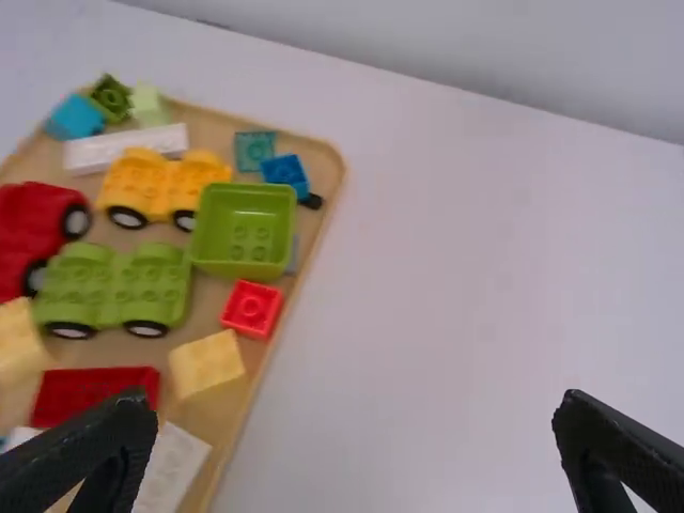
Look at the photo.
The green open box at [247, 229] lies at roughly 30.3 centimeters from the camera.
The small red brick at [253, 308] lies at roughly 27.9 centimeters from the camera.
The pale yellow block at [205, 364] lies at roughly 25.5 centimeters from the camera.
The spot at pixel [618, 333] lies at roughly 30.4 centimeters from the camera.
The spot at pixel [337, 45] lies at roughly 45.0 centimeters from the camera.
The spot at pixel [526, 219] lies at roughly 34.8 centimeters from the camera.
